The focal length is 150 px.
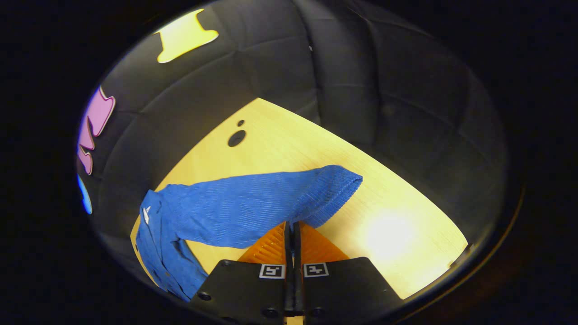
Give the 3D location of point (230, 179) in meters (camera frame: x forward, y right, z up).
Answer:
(0.249, -0.110, -0.029)

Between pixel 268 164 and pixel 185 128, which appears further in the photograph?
pixel 185 128

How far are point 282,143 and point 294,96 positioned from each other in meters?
0.353

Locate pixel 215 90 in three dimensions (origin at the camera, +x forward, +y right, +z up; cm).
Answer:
(31.1, -20.6, 23.6)

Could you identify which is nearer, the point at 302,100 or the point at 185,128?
the point at 185,128

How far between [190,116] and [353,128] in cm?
61.1

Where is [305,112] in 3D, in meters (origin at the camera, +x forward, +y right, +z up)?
(0.593, 0.069, 0.267)

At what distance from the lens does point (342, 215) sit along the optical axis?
0.544ft

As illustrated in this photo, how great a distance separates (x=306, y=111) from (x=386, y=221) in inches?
22.53

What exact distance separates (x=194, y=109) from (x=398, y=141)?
690mm

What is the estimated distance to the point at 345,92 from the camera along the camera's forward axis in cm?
44.3

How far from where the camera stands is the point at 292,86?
1.485 feet

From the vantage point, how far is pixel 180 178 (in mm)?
318

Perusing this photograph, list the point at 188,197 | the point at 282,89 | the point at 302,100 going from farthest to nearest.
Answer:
the point at 302,100 → the point at 282,89 → the point at 188,197

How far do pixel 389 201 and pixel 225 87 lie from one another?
469mm

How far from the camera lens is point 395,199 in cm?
15.0

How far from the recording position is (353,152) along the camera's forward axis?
0.682 feet

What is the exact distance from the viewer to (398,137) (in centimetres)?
41.3

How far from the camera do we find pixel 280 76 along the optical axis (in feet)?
1.293

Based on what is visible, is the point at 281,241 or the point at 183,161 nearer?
the point at 281,241

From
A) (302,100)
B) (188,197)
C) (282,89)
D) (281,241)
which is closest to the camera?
(281,241)

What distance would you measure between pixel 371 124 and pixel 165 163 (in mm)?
772

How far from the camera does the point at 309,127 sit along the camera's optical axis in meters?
0.264
